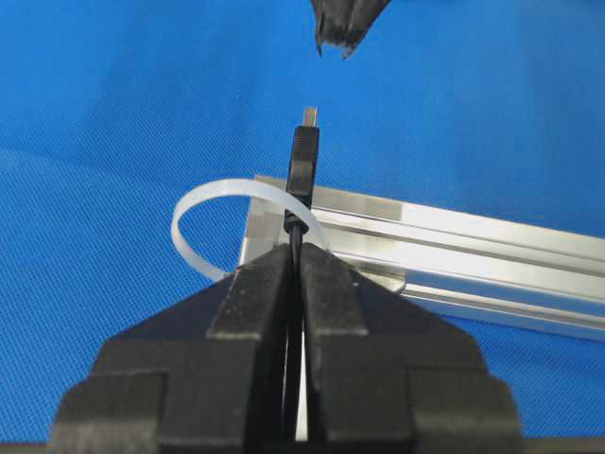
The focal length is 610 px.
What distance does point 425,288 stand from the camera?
0.719 feet

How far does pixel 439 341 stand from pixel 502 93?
0.835 feet

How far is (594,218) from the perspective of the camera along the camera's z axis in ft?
0.90

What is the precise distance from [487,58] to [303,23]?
0.327 ft

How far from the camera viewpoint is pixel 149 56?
0.934ft

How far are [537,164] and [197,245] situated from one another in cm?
16.5

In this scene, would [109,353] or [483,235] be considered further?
[483,235]

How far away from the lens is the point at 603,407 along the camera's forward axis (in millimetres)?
225

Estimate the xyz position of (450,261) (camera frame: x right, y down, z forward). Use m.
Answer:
(0.053, 0.009, 0.213)

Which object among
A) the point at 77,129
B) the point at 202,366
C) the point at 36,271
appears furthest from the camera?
the point at 77,129

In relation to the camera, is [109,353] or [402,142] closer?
[109,353]

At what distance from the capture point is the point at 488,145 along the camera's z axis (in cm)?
29.0

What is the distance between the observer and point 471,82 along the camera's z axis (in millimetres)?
314

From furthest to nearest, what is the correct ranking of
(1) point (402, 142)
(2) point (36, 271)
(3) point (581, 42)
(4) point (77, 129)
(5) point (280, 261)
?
(3) point (581, 42)
(1) point (402, 142)
(4) point (77, 129)
(2) point (36, 271)
(5) point (280, 261)

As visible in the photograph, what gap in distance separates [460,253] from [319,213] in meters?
0.05

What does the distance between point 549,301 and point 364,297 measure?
0.440ft

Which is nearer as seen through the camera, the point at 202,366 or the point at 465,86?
the point at 202,366

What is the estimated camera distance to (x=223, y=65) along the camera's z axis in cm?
28.9

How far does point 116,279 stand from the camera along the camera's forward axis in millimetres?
219

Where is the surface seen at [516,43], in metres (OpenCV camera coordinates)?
(0.121, -0.107, 0.340)

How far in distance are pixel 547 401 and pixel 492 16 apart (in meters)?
0.23

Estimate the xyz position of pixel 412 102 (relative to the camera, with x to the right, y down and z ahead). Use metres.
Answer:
(0.055, -0.065, 0.298)

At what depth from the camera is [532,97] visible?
315 millimetres
